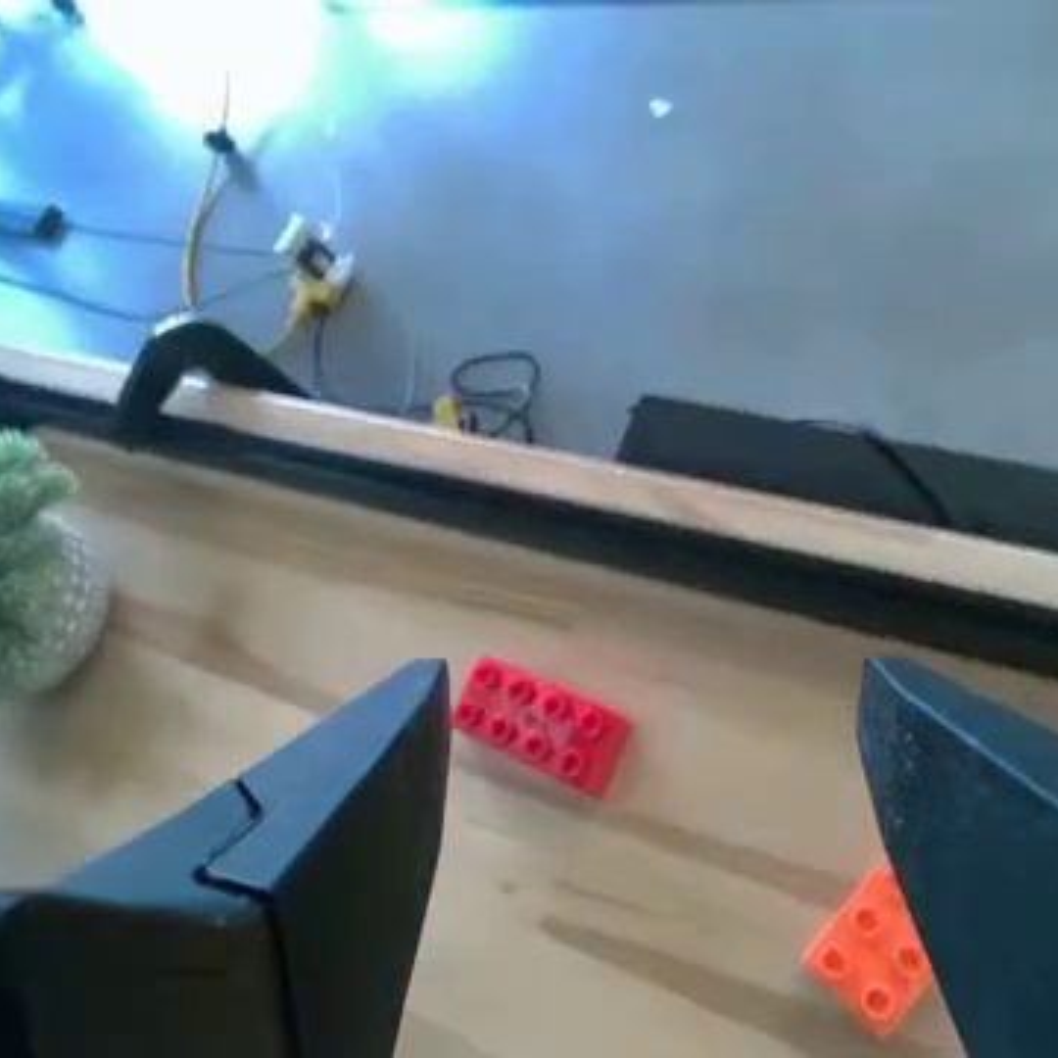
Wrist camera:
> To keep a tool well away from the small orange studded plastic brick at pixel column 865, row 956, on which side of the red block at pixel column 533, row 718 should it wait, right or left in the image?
left
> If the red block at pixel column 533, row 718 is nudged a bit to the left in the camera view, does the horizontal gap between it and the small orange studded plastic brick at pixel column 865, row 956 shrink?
no
